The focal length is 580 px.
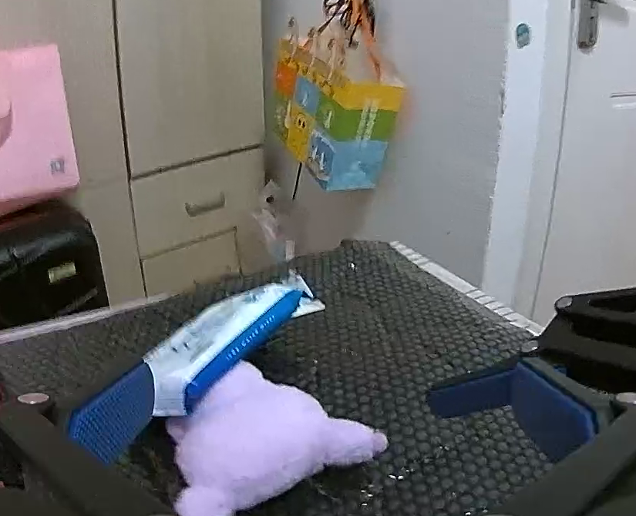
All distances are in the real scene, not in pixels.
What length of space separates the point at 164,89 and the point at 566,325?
3.477ft

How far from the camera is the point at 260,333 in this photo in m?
0.329

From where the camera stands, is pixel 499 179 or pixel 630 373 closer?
pixel 630 373

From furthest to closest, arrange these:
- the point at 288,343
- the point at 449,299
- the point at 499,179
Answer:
the point at 499,179, the point at 449,299, the point at 288,343

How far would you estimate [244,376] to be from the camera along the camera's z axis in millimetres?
303

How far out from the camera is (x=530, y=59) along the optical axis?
2.506 feet

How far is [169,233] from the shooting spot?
1252 mm

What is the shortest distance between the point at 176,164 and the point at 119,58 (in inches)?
10.61

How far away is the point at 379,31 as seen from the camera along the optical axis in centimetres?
94.2

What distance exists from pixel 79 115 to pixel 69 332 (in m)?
0.757

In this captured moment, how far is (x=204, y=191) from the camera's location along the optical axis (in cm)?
127.2

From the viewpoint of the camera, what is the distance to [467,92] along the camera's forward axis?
32.32 inches

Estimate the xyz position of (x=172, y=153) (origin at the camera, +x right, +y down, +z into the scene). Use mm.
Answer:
(-310, -220, 1185)

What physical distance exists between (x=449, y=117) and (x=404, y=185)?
16.8 centimetres

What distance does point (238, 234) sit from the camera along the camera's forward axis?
1370 millimetres

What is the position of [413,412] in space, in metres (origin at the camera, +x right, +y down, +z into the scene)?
(0.055, 0.089, 0.322)

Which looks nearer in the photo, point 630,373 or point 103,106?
point 630,373

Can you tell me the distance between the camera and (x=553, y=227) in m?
0.936

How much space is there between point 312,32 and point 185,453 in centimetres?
87.7

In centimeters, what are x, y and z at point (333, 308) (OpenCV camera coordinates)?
(1.1, 3.7, 42.5)

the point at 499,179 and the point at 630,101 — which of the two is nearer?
the point at 499,179

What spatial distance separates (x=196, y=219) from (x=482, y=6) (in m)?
0.791

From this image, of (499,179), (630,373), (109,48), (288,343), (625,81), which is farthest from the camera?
(109,48)
